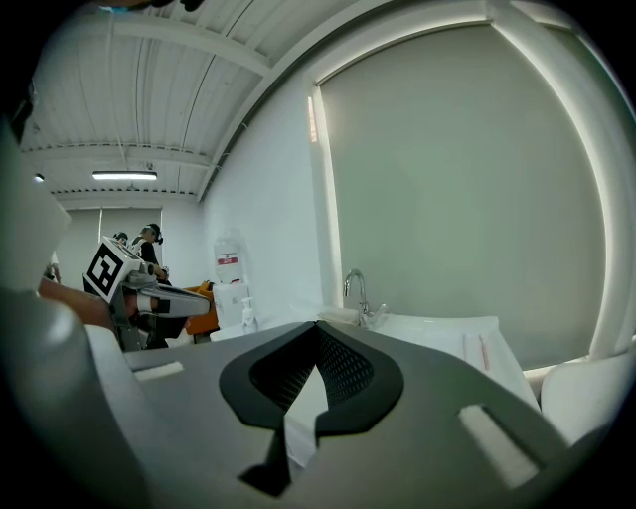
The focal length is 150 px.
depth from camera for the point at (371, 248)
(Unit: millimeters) Approximately 750 mm
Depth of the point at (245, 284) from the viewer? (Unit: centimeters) Approximately 138.7 cm
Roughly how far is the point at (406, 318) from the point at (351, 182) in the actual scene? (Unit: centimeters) Approximately 73.7 cm
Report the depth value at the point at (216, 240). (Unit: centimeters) Approximately 134.9 cm
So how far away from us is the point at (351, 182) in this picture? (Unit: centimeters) Approximately 80.6 cm
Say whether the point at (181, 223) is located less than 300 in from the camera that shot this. Yes
